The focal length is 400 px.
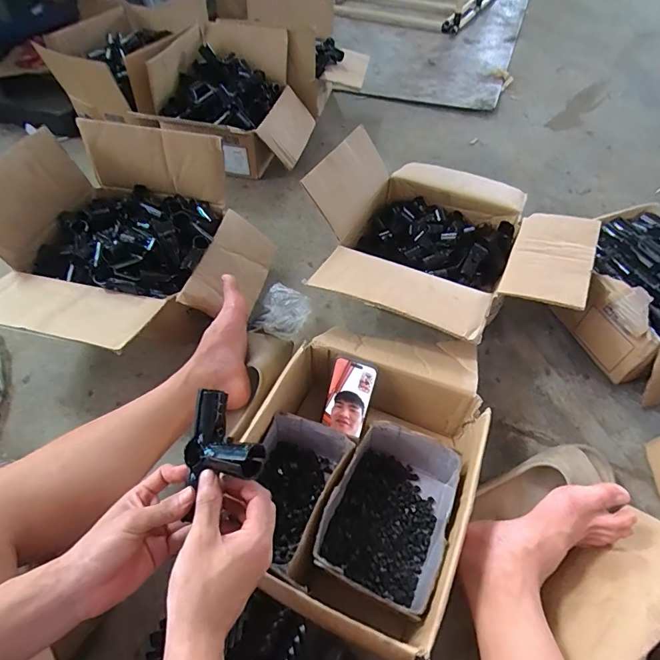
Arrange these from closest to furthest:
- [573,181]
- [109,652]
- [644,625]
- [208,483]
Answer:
[208,483]
[644,625]
[109,652]
[573,181]

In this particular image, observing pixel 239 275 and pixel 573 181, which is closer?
pixel 239 275

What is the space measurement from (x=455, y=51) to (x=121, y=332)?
6.187ft

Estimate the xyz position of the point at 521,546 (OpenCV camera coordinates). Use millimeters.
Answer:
(231, 262, 491)

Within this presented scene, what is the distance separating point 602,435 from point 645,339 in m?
0.177

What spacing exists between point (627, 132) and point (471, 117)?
0.507 metres

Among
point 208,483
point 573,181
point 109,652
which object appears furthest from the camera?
point 573,181

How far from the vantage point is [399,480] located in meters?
0.631

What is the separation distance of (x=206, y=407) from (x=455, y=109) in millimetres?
1416

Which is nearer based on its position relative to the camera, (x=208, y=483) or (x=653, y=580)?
(x=208, y=483)

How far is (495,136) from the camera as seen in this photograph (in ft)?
4.295

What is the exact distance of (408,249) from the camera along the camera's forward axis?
0.862m

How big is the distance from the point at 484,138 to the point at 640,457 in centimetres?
104.0

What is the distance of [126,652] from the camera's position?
20.11 inches

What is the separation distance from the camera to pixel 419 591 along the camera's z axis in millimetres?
540

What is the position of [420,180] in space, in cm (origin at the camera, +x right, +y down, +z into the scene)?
(20.8, -34.4, 93.2)

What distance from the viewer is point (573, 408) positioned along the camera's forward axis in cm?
73.4

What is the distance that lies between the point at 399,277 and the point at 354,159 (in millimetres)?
295

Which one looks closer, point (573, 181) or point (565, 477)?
point (565, 477)

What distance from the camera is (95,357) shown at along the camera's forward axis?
2.595 feet

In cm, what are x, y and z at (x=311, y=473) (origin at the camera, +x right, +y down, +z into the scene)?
(-2.9, 22.9, 64.8)

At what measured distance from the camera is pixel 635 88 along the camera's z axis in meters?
1.522

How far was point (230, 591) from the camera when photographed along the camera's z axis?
1.073 feet
